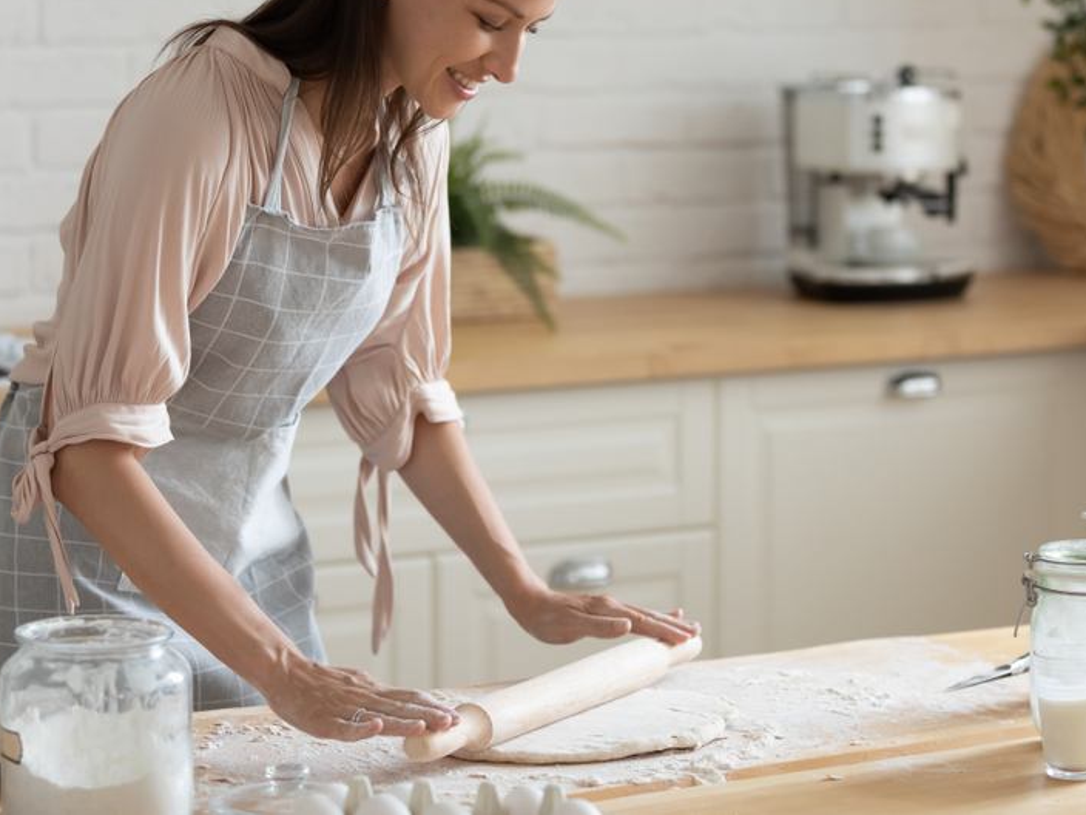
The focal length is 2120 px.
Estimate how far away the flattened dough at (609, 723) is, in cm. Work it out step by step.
Edge pixels: (456, 756), (728, 718)
True size: about 21.3 cm
Size in the image = sqrt((728 - 456)^2 + (756 - 718)^2) = 275 px
Distance = focal length * true size / size in the image = 2120 * 21.3 / 275 = 164.2 cm
